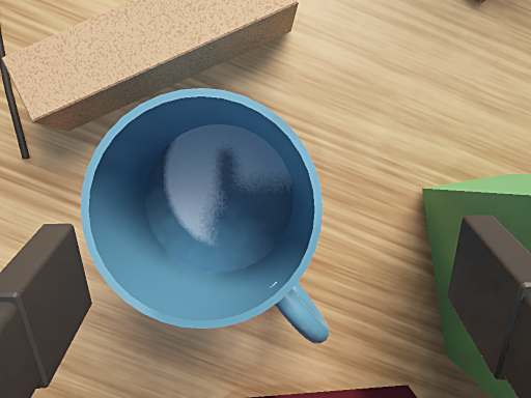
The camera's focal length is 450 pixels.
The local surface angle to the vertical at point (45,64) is 90°.
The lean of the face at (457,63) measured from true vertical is 90°.
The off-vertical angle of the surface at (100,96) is 1°.
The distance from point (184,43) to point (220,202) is 8.8 cm.
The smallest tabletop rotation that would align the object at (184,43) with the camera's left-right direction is 24°.
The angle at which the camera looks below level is 87°.
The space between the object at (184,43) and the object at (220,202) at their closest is 2.5 cm.
